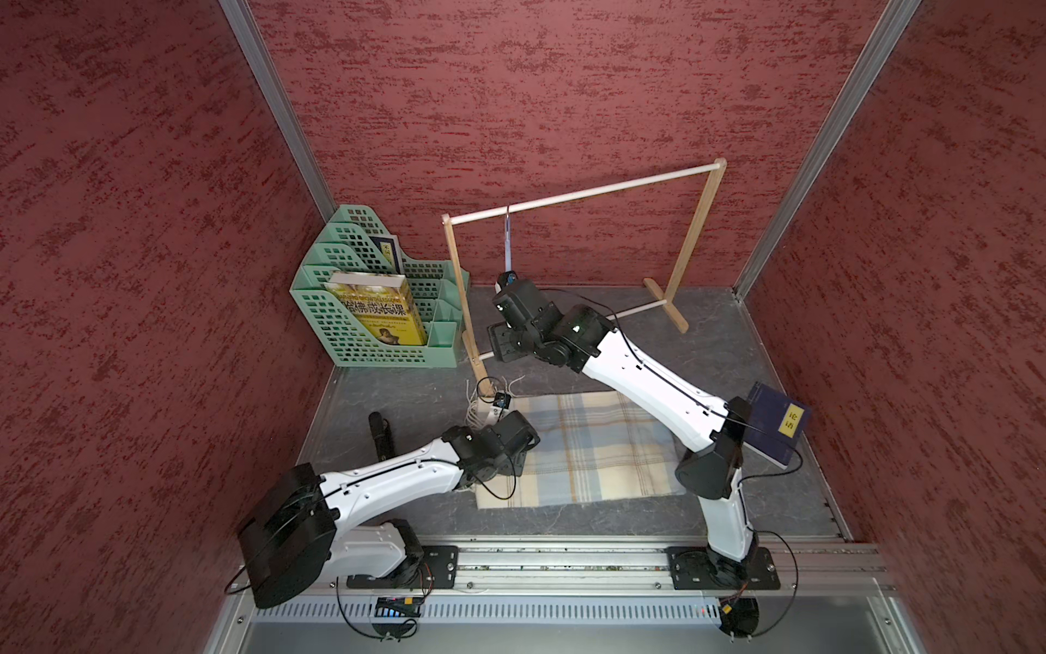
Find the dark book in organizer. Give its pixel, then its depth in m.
(388, 246), 1.104 m
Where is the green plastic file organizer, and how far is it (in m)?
(365, 303), 0.896 m
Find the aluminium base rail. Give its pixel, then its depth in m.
(488, 569), 0.769 m
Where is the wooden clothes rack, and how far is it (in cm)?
(670, 303), 117.9 cm
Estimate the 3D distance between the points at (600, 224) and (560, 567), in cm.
82.7
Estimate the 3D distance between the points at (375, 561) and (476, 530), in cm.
25.1
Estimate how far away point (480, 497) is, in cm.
81.7
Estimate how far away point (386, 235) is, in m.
1.106
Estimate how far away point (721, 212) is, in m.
1.062
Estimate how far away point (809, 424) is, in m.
0.950
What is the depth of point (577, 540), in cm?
79.8
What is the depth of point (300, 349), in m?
0.939
